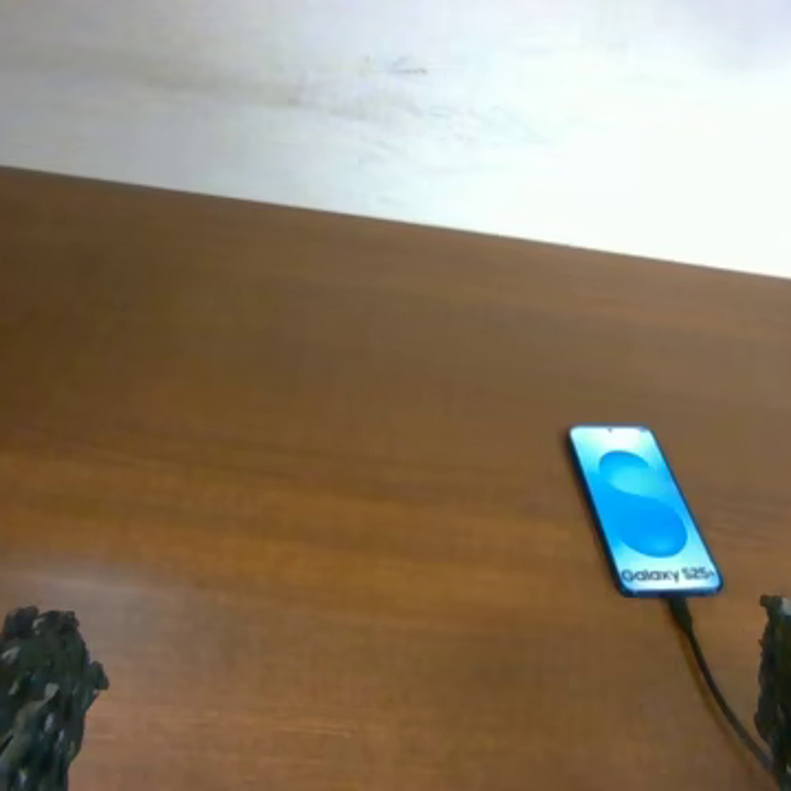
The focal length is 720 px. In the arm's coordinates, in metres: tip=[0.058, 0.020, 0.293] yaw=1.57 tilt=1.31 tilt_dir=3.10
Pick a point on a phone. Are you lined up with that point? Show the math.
Phone: at (660, 556)
Where the gripper would land if lowered vertically: below the image
Gap right in the image ≈ 0.209 m
Gap up in the image ≈ 0.254 m
Image right, in the arm's axes = (cos(yaw), sin(yaw)) = (cos(1.57), sin(1.57)) = (0.001, 1.000)
Image up, in the arm's axes = (-sin(yaw), cos(yaw)) = (-1.000, 0.001)
Move = gap right * image right + gap up * image up = 0.209 * (0.001, 1.000) + 0.254 * (-1.000, 0.001) = (-0.254, 0.209) m
Target = tip + move = (0.058, 0.020) + (-0.254, 0.209) = (-0.196, 0.229) m
Length of the move = sqrt((-0.254)^2 + 0.209^2) = 0.329 m
Lined up (within 0.02 m)? 0.329 >= 0.02, so no
